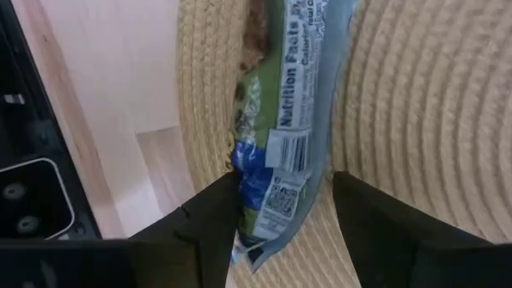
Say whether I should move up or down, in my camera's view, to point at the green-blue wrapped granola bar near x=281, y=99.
up
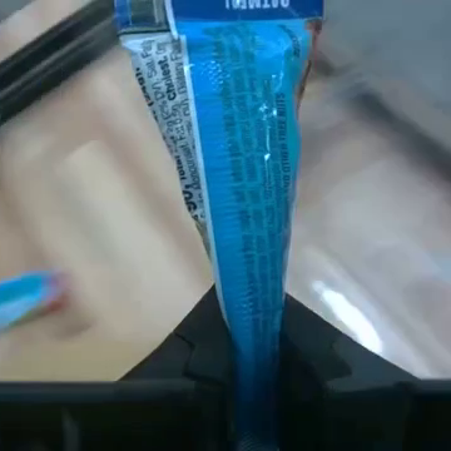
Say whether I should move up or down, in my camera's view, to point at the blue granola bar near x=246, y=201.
up
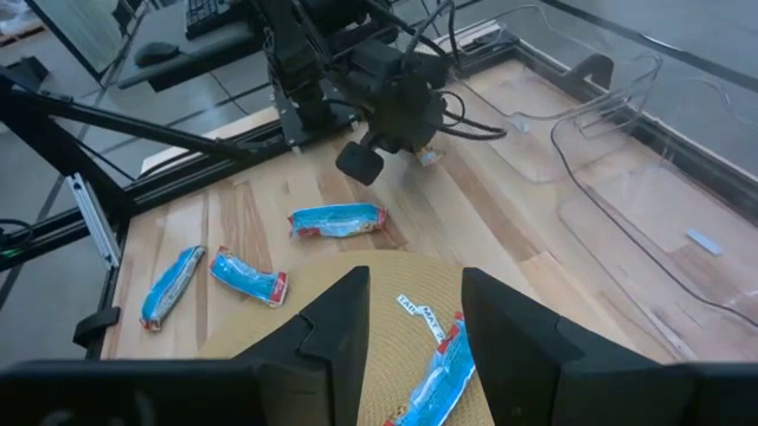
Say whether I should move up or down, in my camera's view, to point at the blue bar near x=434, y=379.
down
